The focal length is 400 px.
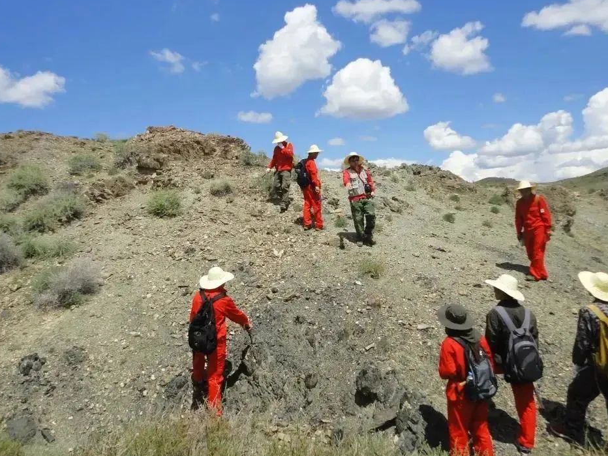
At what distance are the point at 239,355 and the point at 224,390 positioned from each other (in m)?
0.56

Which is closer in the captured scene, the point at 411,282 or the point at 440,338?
the point at 440,338

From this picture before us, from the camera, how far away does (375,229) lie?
946 cm

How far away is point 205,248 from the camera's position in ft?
28.1

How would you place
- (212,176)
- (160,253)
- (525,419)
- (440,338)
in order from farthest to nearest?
(212,176)
(160,253)
(440,338)
(525,419)

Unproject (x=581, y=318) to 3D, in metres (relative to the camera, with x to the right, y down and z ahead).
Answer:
(2.55, 0.82, 3.77)

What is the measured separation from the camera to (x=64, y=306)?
7.26 metres

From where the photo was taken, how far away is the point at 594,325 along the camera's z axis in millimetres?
3627

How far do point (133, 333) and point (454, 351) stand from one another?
513 cm

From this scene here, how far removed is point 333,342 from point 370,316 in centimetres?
73

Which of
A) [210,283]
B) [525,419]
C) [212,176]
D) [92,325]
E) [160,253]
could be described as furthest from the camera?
[212,176]

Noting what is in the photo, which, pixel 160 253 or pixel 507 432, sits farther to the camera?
pixel 160 253

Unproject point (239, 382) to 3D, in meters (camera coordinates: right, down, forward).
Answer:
(-0.87, 2.09, 5.48)

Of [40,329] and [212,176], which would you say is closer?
[40,329]

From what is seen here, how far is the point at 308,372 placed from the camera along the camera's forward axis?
531 centimetres

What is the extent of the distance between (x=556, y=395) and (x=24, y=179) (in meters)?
13.8

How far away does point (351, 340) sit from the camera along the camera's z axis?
5686 millimetres

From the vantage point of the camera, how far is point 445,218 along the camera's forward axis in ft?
39.4

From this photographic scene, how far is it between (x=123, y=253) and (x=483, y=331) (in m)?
7.18

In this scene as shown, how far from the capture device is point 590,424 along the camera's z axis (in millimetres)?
4290

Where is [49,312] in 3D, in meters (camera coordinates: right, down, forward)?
(-4.56, 1.52, 7.16)

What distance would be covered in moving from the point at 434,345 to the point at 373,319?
2.97 ft

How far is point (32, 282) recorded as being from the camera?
794 cm
